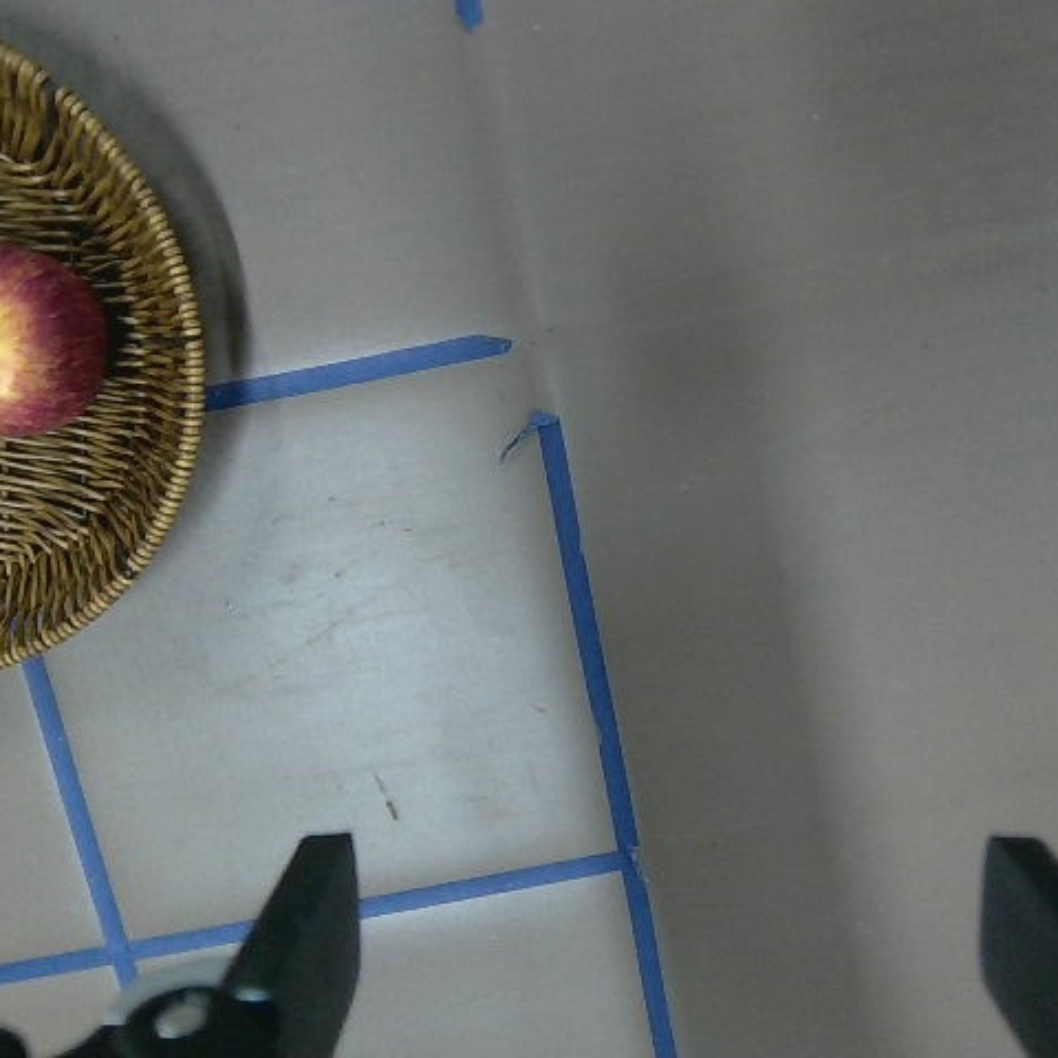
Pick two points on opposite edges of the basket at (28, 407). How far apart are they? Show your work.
Physical span: about 21.5 cm
Edges: (28, 60), (28, 655)
Span in pixels = 655 - 60 = 595 px
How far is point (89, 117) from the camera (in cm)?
35.7
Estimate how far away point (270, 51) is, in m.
0.391
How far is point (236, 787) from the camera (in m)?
0.452
